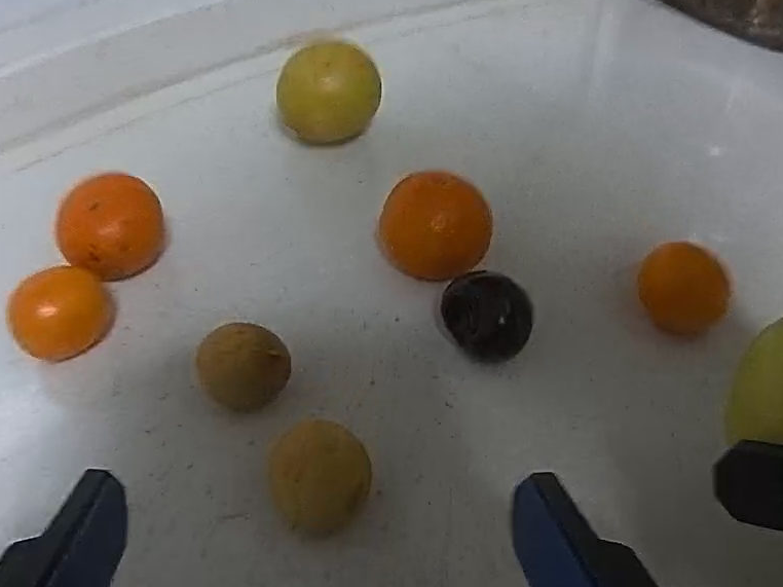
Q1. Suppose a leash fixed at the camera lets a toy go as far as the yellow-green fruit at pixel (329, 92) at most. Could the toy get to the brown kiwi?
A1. yes

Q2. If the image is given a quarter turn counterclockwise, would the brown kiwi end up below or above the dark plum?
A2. below

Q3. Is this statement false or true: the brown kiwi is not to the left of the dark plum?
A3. false

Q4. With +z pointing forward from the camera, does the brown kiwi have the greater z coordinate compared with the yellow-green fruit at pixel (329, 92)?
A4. no

